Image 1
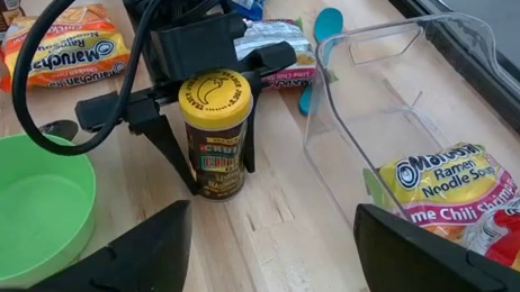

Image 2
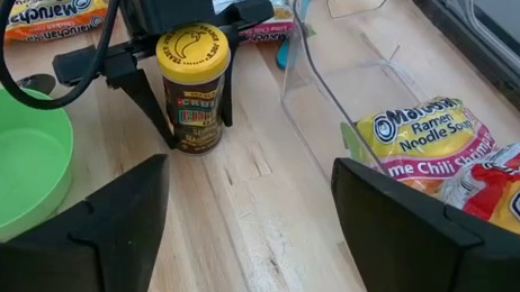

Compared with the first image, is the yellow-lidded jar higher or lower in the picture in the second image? Higher.
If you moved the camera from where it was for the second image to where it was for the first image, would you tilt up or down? Up.
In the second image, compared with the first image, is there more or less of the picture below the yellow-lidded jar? More.
